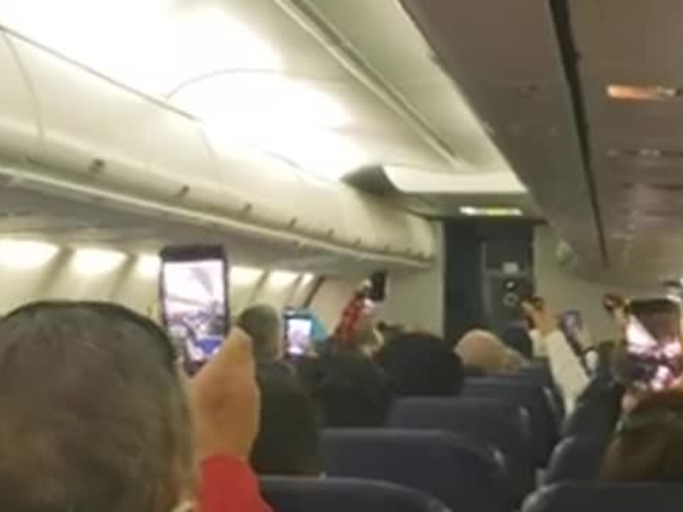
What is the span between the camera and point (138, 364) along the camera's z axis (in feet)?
5.79

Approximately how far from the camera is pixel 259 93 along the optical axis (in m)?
12.6

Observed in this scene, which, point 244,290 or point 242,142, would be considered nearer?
point 242,142

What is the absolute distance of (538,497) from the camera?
4.16 metres

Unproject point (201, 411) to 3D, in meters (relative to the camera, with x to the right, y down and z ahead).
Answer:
(-0.25, 0.27, 2.89)

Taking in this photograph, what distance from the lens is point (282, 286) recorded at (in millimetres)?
22927

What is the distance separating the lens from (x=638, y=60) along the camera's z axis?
6096 mm

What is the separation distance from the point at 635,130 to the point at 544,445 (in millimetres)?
2995

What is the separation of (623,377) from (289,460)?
5.81ft

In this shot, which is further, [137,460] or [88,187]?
[88,187]

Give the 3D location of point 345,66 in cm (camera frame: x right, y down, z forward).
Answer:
(2, -130, 1118)

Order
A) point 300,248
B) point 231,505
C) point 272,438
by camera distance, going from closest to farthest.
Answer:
point 231,505 < point 272,438 < point 300,248

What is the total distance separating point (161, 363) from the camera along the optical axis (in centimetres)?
180

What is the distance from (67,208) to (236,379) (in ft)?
21.7

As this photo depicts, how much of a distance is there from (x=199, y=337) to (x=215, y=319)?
105 millimetres

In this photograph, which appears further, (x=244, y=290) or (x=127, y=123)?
(x=244, y=290)

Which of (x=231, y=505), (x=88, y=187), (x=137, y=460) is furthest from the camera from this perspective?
(x=88, y=187)

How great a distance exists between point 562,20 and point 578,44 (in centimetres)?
38

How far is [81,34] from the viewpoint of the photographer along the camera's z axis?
31.6 feet

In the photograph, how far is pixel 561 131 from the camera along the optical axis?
8354 mm

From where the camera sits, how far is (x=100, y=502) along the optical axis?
169cm

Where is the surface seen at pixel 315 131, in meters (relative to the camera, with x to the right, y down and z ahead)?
(-0.25, -1.18, 15.48)

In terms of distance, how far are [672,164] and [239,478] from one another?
7297 mm
